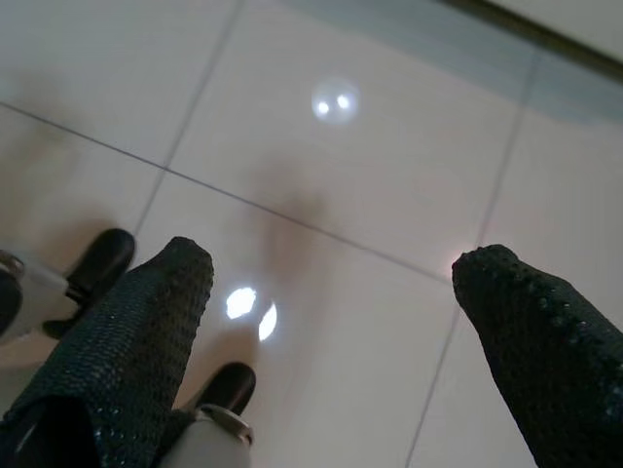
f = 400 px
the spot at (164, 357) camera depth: 7.2 cm.
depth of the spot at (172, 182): 66.2 cm.
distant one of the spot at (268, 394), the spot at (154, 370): The spot at (268, 394).
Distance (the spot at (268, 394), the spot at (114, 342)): 64.0 cm.
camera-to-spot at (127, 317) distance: 6.5 cm.
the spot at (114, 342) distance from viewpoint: 6.1 cm.
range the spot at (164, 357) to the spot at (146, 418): 1.0 cm.
